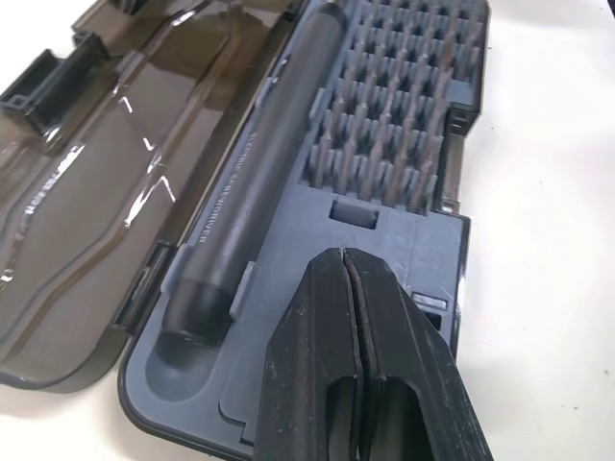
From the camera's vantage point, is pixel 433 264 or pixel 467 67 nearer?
pixel 433 264

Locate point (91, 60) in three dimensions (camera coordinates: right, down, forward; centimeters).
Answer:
(-8.7, -6.9, 15.1)

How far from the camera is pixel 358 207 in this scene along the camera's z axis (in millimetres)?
118

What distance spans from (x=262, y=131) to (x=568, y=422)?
4.83 inches

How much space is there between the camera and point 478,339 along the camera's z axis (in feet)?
0.393

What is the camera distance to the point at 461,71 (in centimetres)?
14.5

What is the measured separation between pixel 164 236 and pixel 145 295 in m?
0.019

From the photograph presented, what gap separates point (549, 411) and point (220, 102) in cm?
15.2

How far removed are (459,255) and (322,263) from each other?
0.051 metres

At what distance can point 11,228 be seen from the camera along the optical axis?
0.374 ft

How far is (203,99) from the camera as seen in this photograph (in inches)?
5.83

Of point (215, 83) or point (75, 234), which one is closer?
point (75, 234)

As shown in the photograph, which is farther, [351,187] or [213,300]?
[351,187]

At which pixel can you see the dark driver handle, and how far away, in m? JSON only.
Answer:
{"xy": [259, 182], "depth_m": 0.107}

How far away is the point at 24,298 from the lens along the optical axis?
10.5 centimetres

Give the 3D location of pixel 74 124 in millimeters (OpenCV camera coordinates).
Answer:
(-87, -40, 139)

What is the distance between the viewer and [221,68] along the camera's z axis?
0.514 feet

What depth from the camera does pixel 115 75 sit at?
152mm
